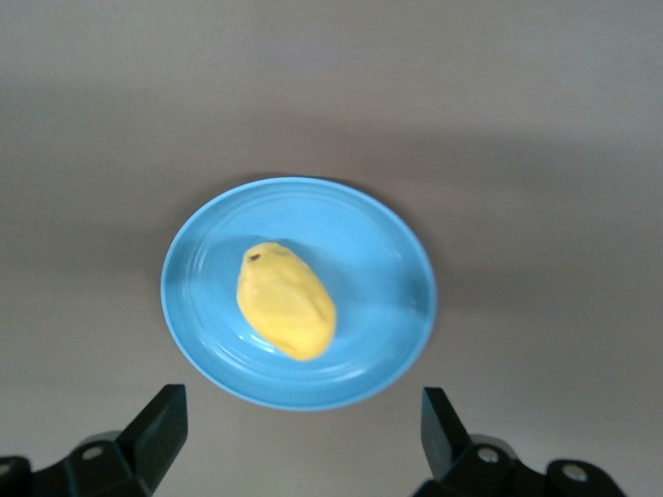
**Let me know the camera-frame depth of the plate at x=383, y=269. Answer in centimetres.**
28.7 centimetres

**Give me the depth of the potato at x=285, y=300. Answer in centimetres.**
25.0 centimetres

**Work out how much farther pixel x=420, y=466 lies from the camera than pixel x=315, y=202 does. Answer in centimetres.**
9.3 centimetres

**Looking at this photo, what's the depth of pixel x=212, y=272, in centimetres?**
29.3 centimetres

